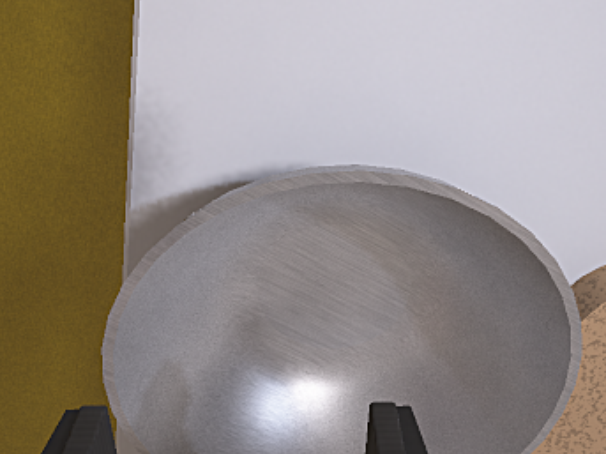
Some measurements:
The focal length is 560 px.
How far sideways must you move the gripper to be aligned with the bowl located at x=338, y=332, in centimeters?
2.6 centimeters right, roughly.

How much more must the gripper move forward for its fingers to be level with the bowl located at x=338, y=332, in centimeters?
8.1 centimeters in the pointing direction.

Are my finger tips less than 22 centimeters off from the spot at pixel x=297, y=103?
yes

